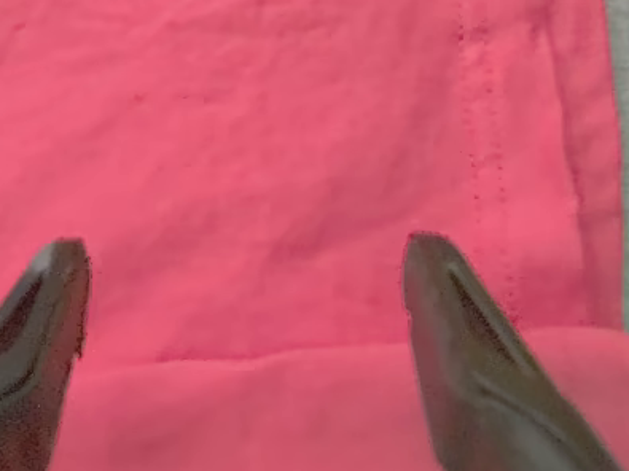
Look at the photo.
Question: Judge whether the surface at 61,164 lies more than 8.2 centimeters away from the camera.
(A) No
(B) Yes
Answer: (B) Yes

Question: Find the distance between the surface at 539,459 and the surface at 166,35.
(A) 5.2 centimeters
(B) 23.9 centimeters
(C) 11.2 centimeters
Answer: (C) 11.2 centimeters

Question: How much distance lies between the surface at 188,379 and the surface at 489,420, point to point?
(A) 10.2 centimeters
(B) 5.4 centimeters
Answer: (B) 5.4 centimeters

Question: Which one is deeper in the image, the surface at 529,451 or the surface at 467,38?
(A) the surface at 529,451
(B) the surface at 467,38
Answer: (B) the surface at 467,38

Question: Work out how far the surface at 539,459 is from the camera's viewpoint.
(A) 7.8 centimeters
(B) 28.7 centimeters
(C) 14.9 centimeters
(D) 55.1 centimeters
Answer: (A) 7.8 centimeters

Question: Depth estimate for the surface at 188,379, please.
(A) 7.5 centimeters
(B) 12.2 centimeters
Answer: (B) 12.2 centimeters

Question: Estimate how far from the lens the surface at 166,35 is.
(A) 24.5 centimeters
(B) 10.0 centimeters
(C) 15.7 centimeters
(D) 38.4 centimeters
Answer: (C) 15.7 centimeters

